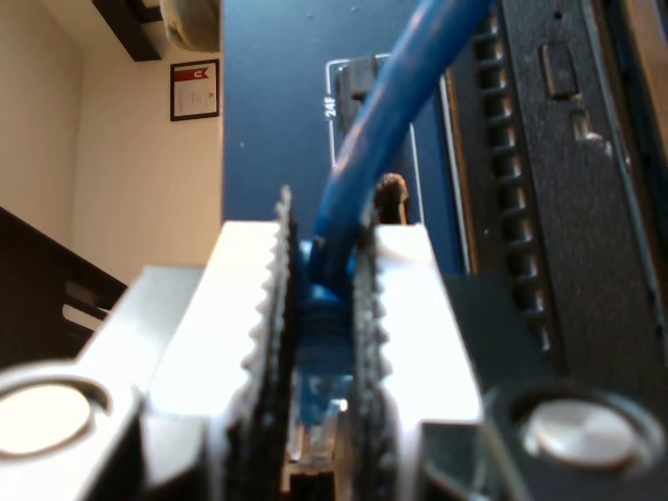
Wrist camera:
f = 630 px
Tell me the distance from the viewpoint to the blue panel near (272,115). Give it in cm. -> 14.7 centimetres.
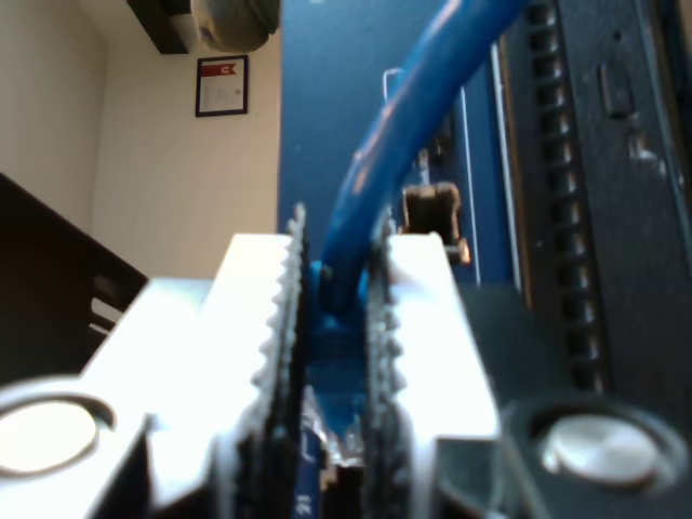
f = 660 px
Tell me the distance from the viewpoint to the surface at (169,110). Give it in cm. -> 480.7 centimetres.
